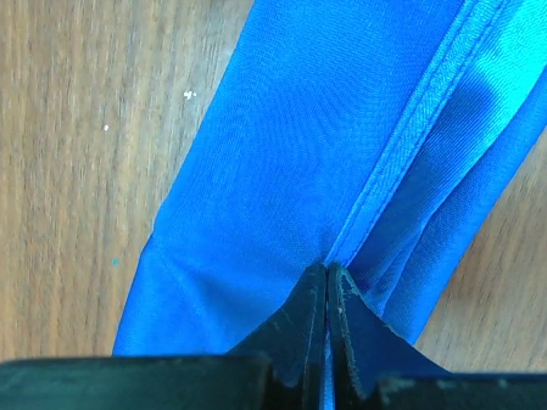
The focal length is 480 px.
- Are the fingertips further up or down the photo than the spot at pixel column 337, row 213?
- Down.
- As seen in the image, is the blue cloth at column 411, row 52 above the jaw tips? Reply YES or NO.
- YES.
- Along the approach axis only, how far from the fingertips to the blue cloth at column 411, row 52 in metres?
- 0.026 metres.
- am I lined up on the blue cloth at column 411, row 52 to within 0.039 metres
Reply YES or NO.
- NO.
